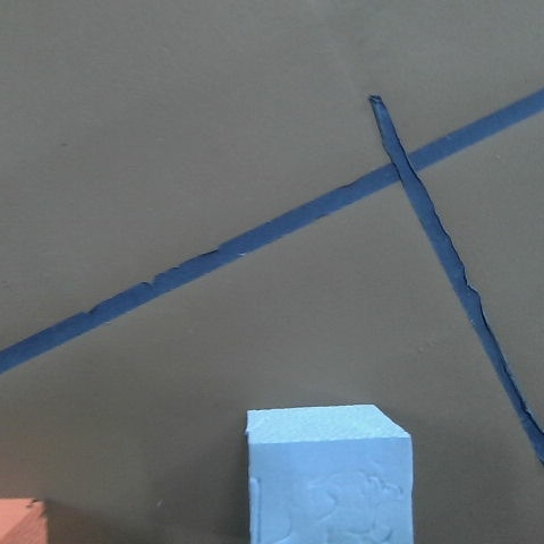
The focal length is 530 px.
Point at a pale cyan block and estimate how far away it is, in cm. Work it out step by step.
Pixel: (331, 467)
Edge pixels: (250, 476), (412, 473)
Span in the image = √((412 − 250)² + (476 − 473)²) = 162 px
True span ≈ 5.8 cm
Depth = focal length × true span ÷ span in the image = 530 × 5.8 ÷ 162 = 19.0 cm
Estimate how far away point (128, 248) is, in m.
0.250
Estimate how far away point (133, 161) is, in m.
0.252
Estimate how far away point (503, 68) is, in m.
0.258
